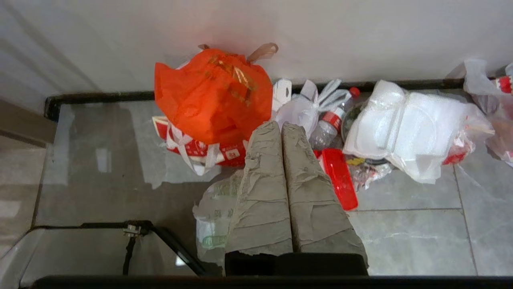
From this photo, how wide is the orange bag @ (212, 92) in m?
0.239

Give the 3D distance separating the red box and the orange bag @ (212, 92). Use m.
0.401

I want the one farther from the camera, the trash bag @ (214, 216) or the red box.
red box

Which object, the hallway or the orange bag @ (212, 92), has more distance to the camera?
hallway

